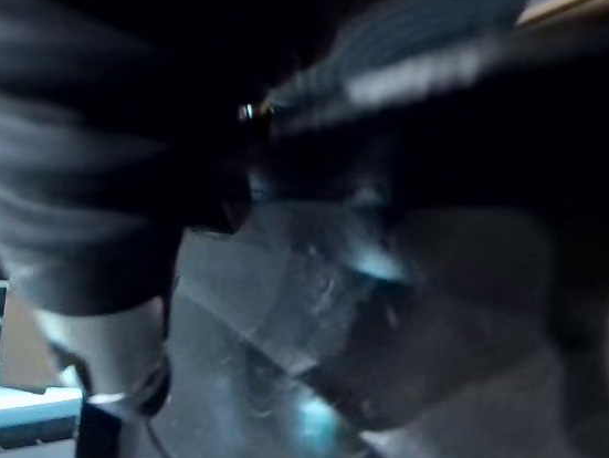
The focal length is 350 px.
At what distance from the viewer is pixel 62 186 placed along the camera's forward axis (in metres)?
0.07

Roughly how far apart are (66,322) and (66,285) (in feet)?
0.04

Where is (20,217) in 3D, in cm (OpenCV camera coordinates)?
(-5.4, -0.2, 6.7)

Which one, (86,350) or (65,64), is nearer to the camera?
(65,64)

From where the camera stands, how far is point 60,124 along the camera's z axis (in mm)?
67

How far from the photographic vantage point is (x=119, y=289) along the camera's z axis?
81 mm

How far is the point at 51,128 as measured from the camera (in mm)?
66

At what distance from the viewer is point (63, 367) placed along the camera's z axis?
0.290 ft

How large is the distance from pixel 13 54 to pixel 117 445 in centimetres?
11.4

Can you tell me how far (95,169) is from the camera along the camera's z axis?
0.222ft

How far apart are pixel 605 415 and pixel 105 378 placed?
216 millimetres

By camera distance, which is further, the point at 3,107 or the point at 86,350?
the point at 86,350

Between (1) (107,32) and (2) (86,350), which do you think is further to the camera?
(2) (86,350)

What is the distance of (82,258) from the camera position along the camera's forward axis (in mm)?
73

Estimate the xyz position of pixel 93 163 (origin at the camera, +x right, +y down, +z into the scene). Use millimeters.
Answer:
(-39, -12, 66)

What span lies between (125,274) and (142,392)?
0.146ft

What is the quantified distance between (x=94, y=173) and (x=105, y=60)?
0.067 ft

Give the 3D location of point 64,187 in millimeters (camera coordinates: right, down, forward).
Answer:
(-47, -8, 70)

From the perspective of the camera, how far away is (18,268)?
72mm

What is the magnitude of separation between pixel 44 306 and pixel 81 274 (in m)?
0.01

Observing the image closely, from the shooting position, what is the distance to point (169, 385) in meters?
0.11
